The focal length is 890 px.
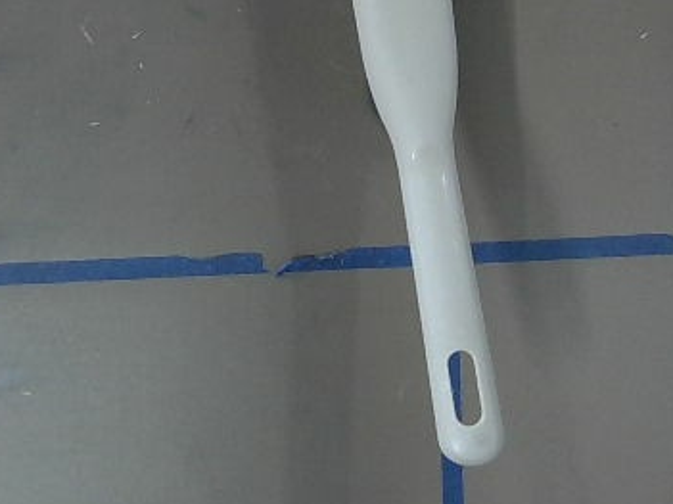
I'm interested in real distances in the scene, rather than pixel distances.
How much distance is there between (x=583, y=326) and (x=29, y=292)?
0.256 m

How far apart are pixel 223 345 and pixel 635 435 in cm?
19.8

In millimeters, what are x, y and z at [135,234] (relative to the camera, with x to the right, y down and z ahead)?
(-92, -8, 406)

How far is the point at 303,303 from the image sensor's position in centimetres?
41.1

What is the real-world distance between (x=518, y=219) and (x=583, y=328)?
6.0 cm

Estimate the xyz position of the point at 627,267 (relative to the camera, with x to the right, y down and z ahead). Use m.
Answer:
(0.135, 0.007, 0.410)

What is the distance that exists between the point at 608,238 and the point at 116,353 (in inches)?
9.18

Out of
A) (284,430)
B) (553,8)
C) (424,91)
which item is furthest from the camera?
(284,430)

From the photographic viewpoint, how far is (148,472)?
16.58 inches

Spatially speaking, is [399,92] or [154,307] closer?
[399,92]

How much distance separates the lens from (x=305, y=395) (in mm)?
417

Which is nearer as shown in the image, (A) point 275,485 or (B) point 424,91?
(B) point 424,91

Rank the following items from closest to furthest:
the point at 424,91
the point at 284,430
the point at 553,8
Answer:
the point at 424,91
the point at 553,8
the point at 284,430

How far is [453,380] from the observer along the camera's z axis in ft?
1.107

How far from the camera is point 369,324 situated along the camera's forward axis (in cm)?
41.3

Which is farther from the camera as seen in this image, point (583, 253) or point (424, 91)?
point (583, 253)

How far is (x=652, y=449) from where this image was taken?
421mm

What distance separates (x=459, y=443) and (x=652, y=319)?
0.455 ft

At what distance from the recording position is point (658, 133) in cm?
40.1

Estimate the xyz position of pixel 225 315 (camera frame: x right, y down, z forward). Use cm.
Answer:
(-5.1, 2.9, 41.2)

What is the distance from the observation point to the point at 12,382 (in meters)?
0.415

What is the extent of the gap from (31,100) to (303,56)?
0.405 ft

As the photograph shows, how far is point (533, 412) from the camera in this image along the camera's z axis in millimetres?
419
